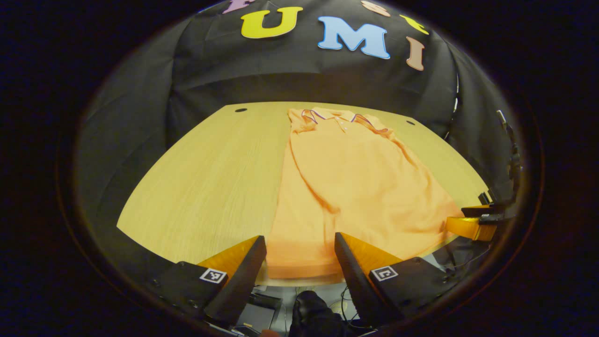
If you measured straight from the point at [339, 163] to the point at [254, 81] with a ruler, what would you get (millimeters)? around 694 millimeters
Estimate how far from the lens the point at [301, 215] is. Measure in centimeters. around 19.5 centimeters
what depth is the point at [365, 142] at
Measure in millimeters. around 363 millimeters
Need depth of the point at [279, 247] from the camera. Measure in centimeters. around 15.7 centimeters
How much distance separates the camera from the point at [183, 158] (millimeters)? around 292 millimeters
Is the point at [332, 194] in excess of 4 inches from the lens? yes
